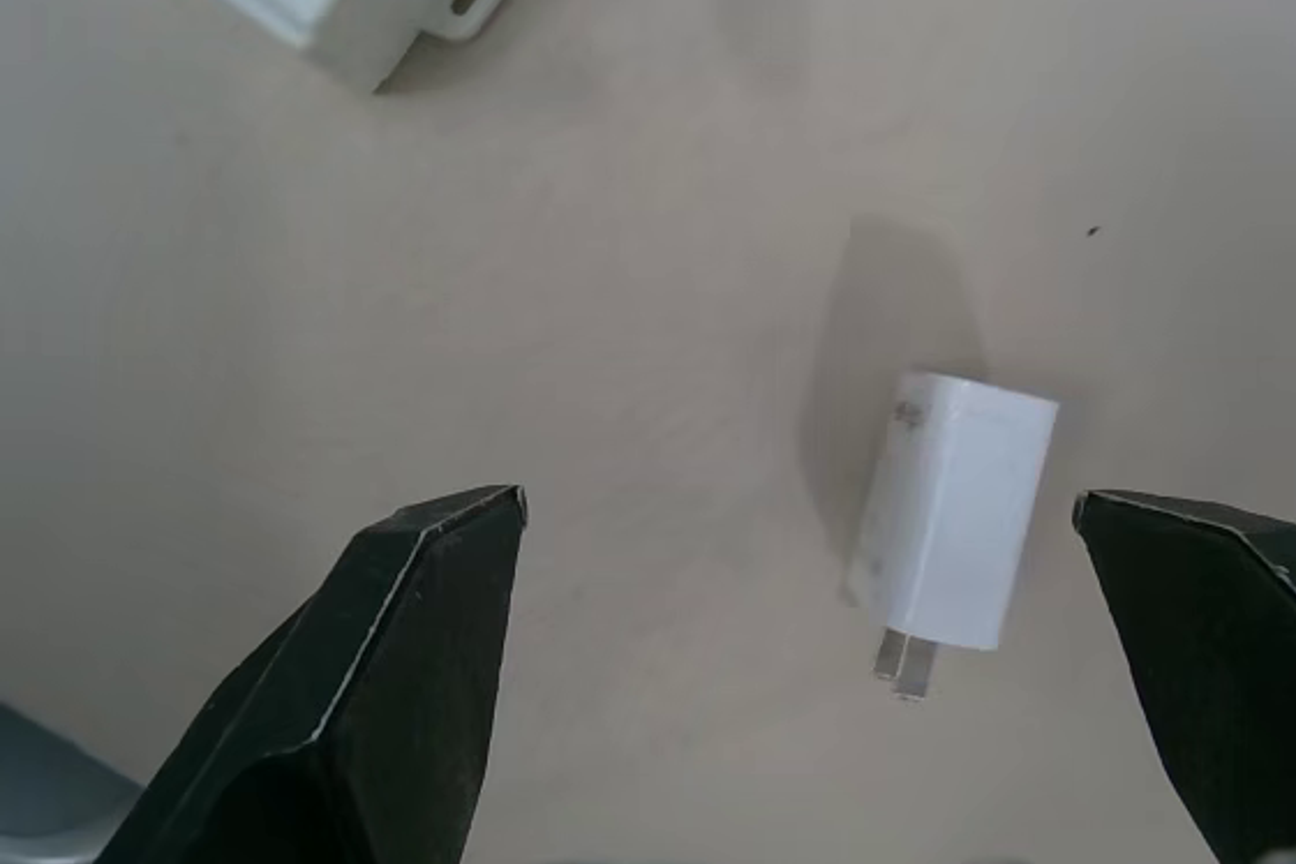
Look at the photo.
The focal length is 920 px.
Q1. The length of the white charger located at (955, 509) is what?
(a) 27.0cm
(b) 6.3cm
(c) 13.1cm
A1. (b)

